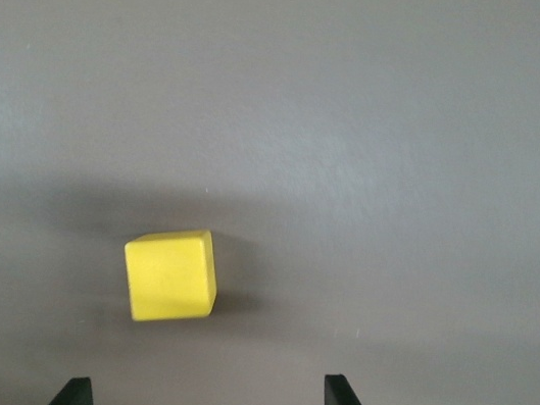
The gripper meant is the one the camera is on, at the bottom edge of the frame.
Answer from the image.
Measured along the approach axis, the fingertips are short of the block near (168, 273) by 91mm.
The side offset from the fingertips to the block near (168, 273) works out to 30mm left.
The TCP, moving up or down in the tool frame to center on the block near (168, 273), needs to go 29mm up.
